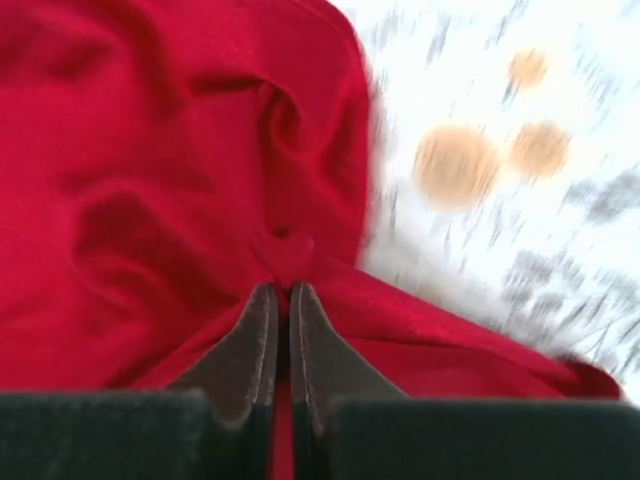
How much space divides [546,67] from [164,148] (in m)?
0.186

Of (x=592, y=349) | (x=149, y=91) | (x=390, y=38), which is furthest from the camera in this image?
(x=592, y=349)

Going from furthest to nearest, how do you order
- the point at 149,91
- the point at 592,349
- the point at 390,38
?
the point at 592,349, the point at 390,38, the point at 149,91

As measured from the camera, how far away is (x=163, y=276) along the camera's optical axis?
9.63 inches

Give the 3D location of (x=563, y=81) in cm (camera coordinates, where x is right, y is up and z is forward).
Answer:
(11.8, 7.7, 27.3)

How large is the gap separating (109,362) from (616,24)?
289mm

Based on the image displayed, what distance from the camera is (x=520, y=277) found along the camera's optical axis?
0.935ft

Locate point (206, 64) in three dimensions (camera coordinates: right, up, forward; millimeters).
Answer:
(-49, 77, 238)

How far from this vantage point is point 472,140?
273mm

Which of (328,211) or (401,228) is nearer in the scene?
(328,211)

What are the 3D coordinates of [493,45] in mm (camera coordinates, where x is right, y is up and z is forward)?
(83, 93, 267)

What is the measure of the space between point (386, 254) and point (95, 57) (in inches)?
6.41

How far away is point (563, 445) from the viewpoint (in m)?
0.033

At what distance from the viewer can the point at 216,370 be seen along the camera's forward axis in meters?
0.087

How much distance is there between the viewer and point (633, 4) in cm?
27.2

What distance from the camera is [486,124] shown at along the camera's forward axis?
272mm

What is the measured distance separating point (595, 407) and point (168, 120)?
23.1cm

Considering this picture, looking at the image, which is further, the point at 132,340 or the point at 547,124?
the point at 547,124

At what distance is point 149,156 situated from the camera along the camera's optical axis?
242 millimetres

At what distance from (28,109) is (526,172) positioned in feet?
0.772

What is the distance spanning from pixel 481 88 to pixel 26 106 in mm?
211

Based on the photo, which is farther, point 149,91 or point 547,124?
point 547,124

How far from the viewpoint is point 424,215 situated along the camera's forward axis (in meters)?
0.276
